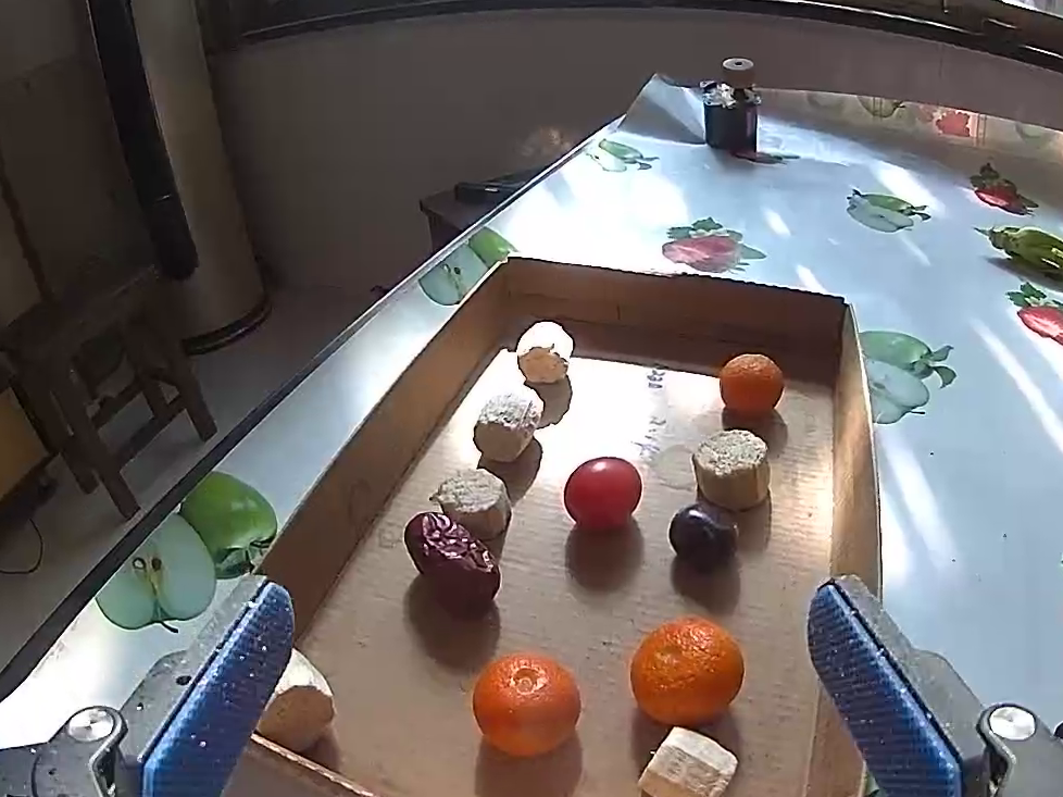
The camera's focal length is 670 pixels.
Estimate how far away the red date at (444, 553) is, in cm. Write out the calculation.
Physical size ≈ 4.3 cm
Opposite edges: (413, 517), (489, 605)
Apparent size = √((489 − 413)² + (605 − 517)²) = 116 px
Distance from the camera = focal length × physical size ÷ apparent size = 670 × 4.3 ÷ 116 = 24.8 cm
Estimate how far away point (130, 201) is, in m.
1.56
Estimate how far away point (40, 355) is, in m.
1.07
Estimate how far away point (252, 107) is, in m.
1.69
